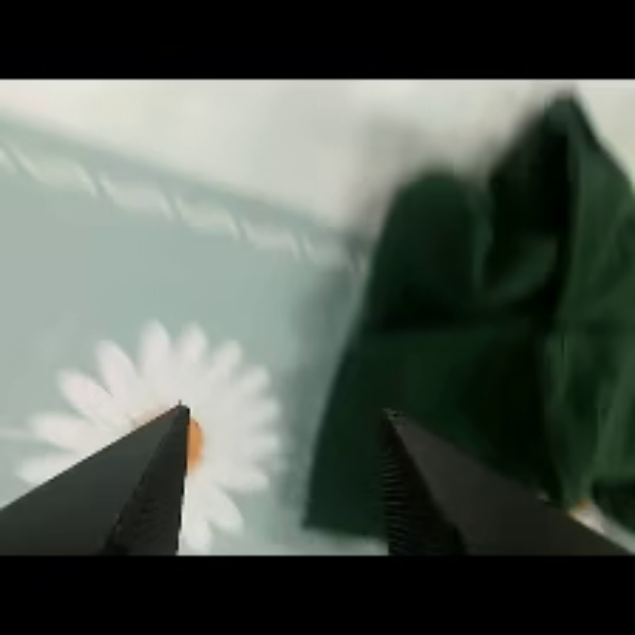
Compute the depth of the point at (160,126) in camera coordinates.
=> 30 cm
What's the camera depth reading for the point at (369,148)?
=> 35 cm
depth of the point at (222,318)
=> 32 cm
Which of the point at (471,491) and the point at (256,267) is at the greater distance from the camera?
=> the point at (256,267)
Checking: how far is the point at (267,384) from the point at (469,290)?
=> 12 cm
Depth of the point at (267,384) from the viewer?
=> 33 cm
